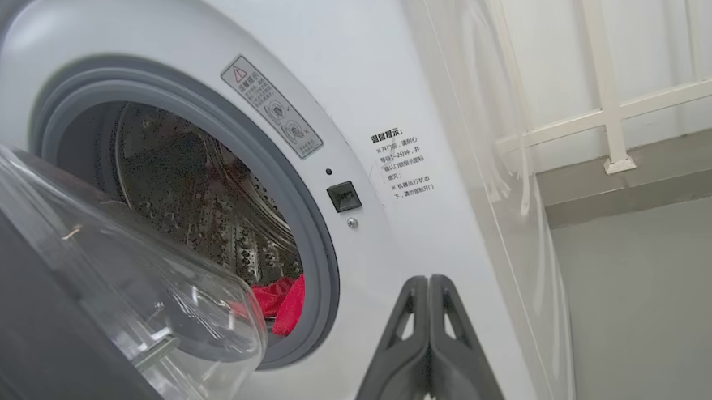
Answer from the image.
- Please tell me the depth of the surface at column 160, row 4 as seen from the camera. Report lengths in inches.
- about 11.2 inches
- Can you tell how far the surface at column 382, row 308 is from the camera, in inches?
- about 13.2 inches
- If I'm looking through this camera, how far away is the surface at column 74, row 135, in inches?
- about 15.7 inches
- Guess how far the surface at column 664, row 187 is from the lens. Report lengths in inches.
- about 30.8 inches
